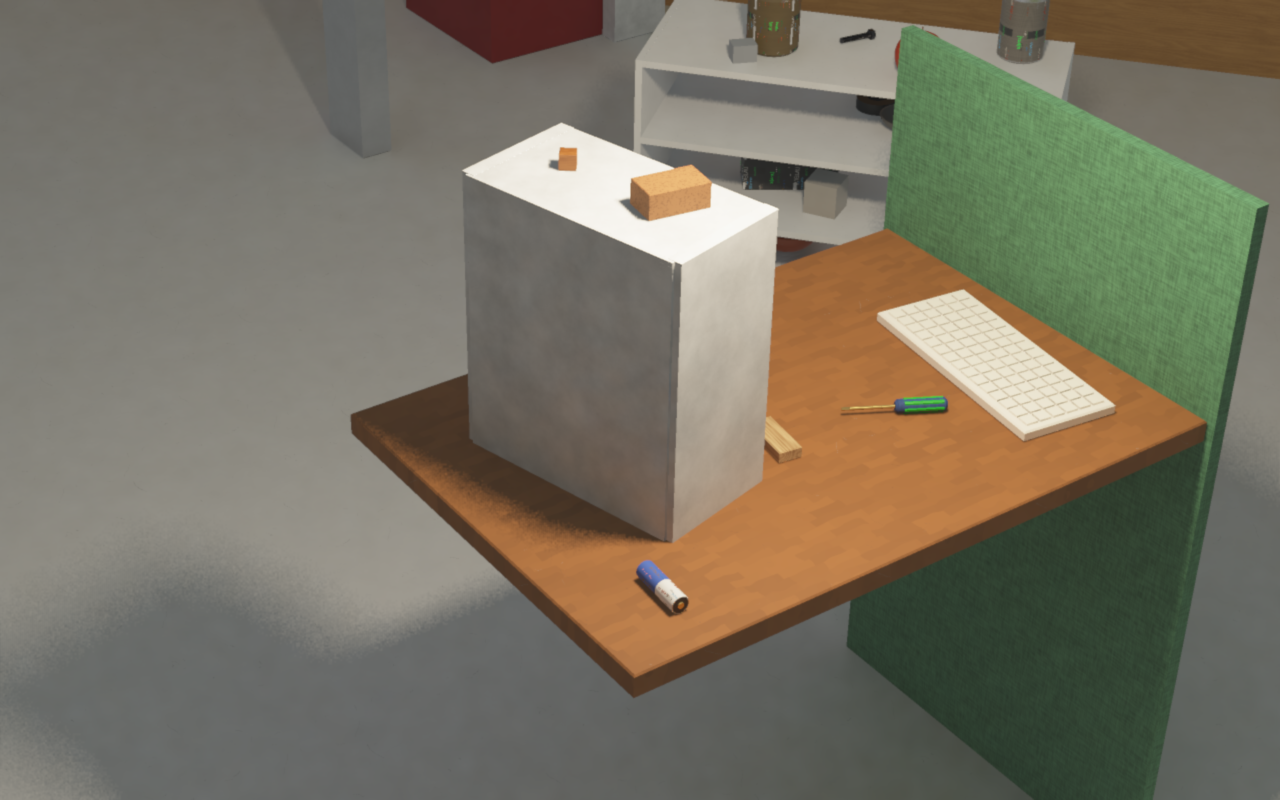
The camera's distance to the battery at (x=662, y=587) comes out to 2.2 meters.
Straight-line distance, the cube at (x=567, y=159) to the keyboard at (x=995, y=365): 0.6 meters.
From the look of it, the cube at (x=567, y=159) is 2.3 meters from the camera.
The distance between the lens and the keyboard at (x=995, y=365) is 2.6 meters.
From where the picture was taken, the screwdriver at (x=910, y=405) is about 2.5 meters away.
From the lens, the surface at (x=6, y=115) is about 4.8 meters away.
